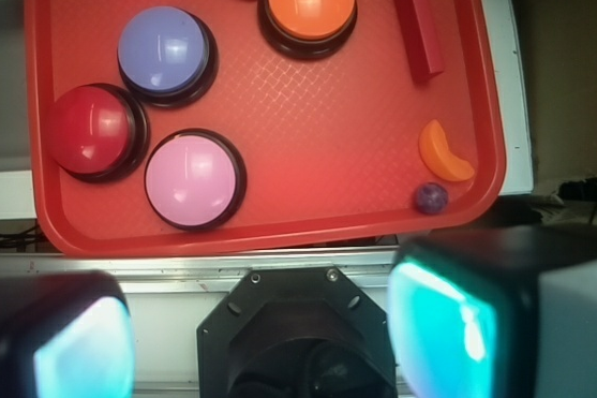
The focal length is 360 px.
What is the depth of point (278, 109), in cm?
31.1
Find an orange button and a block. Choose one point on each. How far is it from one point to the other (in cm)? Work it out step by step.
Orange button: at (310, 2), depth ≈ 28.2 cm
Block: at (416, 26), depth ≈ 29.4 cm
Difference across the image ≈ 9.3 cm
Depth difference = 29.4 − 28.2 = 1.2 cm
Straight-line distance = √(difference across the image² + depth difference²) = √(9.3² + 1.2²) = 9.4 cm
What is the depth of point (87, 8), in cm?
32.0
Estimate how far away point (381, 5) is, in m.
0.317
